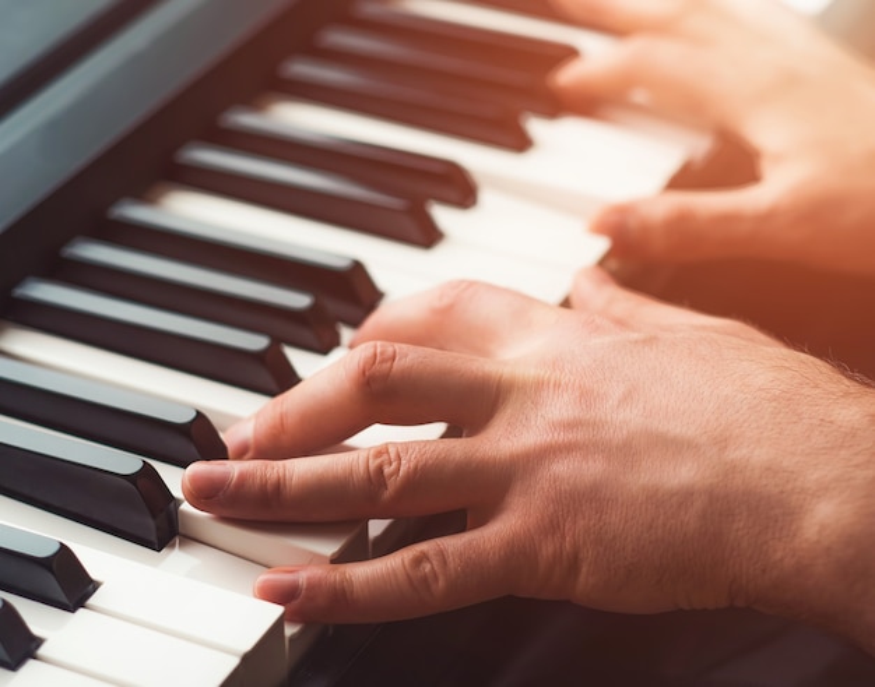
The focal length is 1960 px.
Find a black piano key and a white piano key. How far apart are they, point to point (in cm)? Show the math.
Black piano key: at (199, 292), depth ~ 52.0 cm
White piano key: at (386, 250), depth ~ 55.9 cm
Gap across the image ~ 5.0 cm
Depth gap = 55.9 - 52.0 = 3.9 cm
Distance = sqrt(gap across the image**2 + depth gap**2) = sqrt(5.0**2 + 3.9**2) = 6.3 cm
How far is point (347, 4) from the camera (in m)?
0.665
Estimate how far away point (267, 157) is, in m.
0.586
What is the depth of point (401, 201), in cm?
55.9
